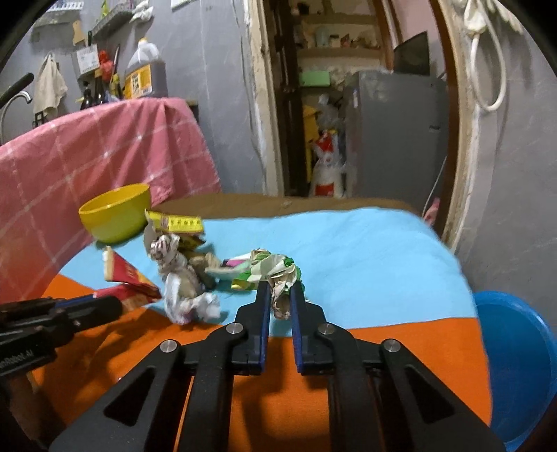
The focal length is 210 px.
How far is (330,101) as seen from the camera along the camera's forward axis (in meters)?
1.31

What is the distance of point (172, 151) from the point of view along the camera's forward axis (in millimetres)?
492

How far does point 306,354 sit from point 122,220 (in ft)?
1.01

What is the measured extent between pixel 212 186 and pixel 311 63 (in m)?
1.60

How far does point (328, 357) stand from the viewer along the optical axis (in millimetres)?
64

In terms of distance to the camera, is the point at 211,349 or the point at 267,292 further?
the point at 267,292

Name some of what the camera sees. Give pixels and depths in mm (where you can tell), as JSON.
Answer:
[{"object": "blue tub", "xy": [515, 364]}, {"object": "yellow strip", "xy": [177, 222], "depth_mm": 195}, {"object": "green-and-white crumpled wad", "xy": [278, 274], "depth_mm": 118}]

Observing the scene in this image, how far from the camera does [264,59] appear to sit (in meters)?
0.52

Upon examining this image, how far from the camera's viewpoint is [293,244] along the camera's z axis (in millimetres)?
211

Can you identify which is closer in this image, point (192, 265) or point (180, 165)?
point (192, 265)

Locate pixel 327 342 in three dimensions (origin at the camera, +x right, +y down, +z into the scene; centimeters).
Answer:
(1.9, 4.0, 6.9)

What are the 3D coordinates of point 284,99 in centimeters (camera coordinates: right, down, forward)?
(5.8, -88.7, 124.0)

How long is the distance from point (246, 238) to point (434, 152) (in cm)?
107.8

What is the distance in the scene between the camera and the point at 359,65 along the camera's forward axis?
4.361 ft

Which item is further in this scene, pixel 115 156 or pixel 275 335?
pixel 115 156

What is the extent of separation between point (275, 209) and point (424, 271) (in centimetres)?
18.9

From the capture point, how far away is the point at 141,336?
0.412 ft

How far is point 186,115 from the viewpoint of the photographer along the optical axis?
512 millimetres
